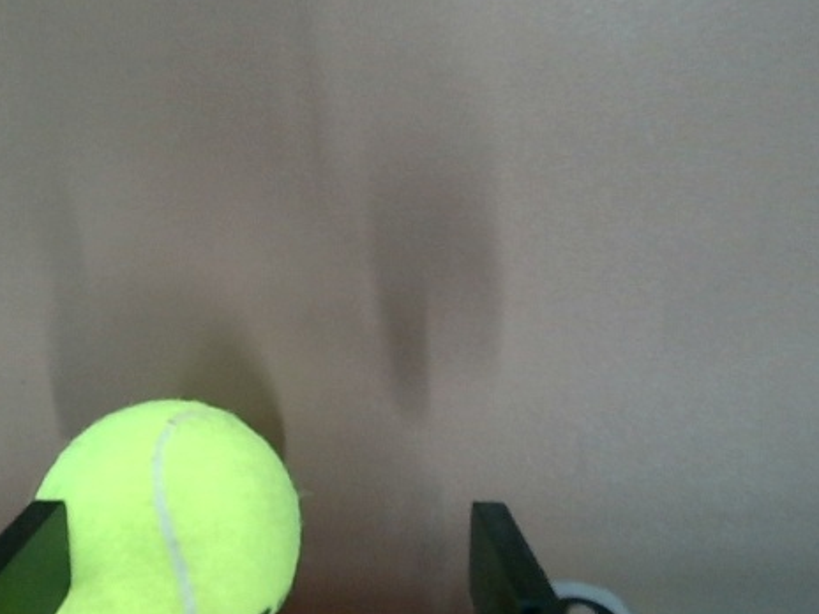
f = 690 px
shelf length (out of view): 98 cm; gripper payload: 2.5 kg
Sideways move to line up with the ball @ (177,540), please.
My estimate is 2.0 cm to the left.
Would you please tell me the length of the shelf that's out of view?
The shelf is 98 cm long.
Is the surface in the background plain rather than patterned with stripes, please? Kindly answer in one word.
Yes
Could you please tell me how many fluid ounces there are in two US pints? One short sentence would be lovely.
Two US pints are 32 US fluid ounces.
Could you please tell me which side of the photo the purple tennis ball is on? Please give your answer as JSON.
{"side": "left", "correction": "The tennis ball is yellow-green, not purple."}
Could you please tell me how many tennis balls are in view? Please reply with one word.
One
